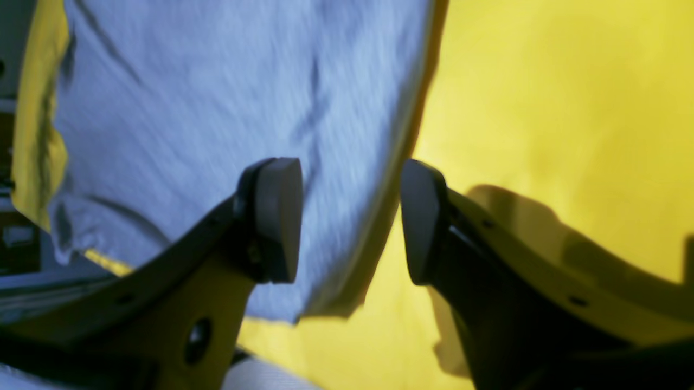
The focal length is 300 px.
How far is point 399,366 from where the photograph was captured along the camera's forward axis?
0.557 ft

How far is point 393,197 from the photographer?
173mm

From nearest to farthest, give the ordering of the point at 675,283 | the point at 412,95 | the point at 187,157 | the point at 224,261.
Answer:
the point at 224,261 < the point at 675,283 < the point at 412,95 < the point at 187,157

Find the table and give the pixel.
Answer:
[543,109]

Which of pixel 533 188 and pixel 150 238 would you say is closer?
pixel 533 188

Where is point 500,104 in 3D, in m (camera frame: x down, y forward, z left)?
(-0.044, 0.145, -0.074)

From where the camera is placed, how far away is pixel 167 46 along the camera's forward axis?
0.30 metres

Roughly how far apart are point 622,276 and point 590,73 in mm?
87

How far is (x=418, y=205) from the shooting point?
0.10m

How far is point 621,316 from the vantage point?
0.05 metres

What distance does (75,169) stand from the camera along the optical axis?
1.359 feet

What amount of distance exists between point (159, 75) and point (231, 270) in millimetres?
310

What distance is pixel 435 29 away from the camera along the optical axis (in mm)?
162

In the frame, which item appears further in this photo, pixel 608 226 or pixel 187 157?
pixel 187 157

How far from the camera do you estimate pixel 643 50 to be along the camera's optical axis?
11.8 centimetres

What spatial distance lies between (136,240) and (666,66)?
1.378 ft

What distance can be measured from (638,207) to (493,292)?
3.91 inches

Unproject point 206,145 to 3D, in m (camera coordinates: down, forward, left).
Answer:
(-0.044, 0.262, 0.125)
